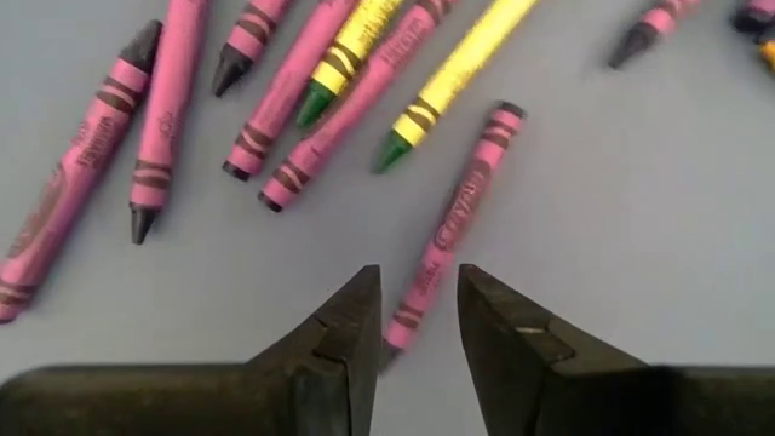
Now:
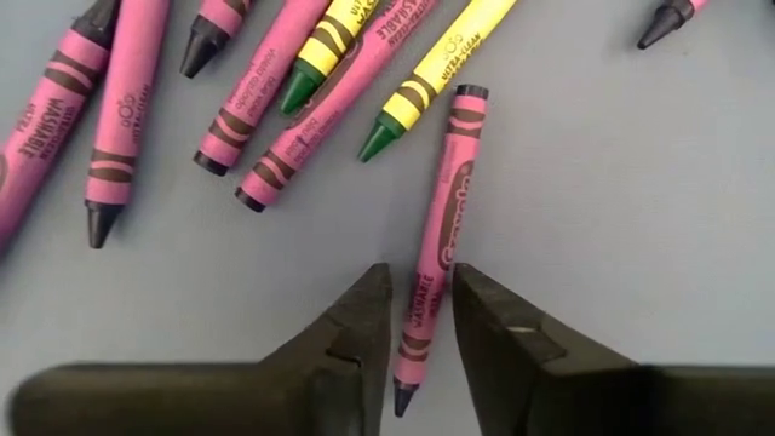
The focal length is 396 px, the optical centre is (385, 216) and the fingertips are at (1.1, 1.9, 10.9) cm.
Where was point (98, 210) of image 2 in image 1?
[140, 211]
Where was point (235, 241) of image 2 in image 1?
[257, 238]
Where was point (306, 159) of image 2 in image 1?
[320, 167]
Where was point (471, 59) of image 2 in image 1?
[473, 85]
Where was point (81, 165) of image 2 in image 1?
[126, 173]
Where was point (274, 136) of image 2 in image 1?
[291, 146]
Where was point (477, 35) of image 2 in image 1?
[474, 67]
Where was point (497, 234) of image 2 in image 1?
[495, 234]
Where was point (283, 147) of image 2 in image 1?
[299, 156]
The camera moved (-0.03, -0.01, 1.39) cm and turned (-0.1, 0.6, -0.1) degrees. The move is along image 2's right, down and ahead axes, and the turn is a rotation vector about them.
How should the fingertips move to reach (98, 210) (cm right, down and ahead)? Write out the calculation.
Match in image 1: (140, 211)
Lens distortion: small
With the camera's turn undone = (140, 211) rotated by (0.1, -0.6, 0.1) degrees = (134, 210)
Disparity in x = 134 - 98 = 36 px
Pixels from centre = 134 - 385 = -251 px
Depth = (focal length * move right - pixels from centre * move ahead) / disparity = (396 * (-0.03) - (-251) * 1.39) / 36 = (-11.88 - (-348.89)) / 36 = 337.01 / 36 = 9.4 cm
Right of the camera = (x - centre x) * depth / focal length = (98 - 385) * 9.4 / 396 = -6.8 cm
Down from the camera = (y - centre y) * depth / focal length = (210 - 216) * 9.4 / 396 = -0.1 cm
From the fingertips = (right, down, depth) - fingertips = (-6.8, -0.1, 9.4) - (1.1, 1.9, 10.9) = (-7.9, -2.0, -1.5) cm
Would the fingertips close on that exact spot? no
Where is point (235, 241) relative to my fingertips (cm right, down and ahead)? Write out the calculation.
Match in image 1: (257, 238)
Lens distortion: small
With the camera's turn undone = (257, 238) rotated by (0.1, -0.6, 0.1) degrees = (252, 237)
Disparity in x = 252 - 235 = 17 px
Pixels from centre = 252 - 385 = -133 px
Depth = (focal length * move right - pixels from centre * move ahead) / disparity = (396 * (-0.03) - (-133) * 1.39) / 17 = (-11.88 - (-184.87)) / 17 = 172.99 / 17 = 10.2 cm
Right of the camera = (x - centre x) * depth / focal length = (235 - 385) * 10.2 / 396 = -3.9 cm
Down from the camera = (y - centre y) * depth / focal length = (241 - 216) * 10.2 / 396 = 0.6 cm
From the fingertips = (right, down, depth) - fingertips = (-3.9, 0.6, 10.2) - (1.1, 1.9, 10.9) = (-5.0, -1.3, -0.7) cm
Would the fingertips close on that exact spot? maybe
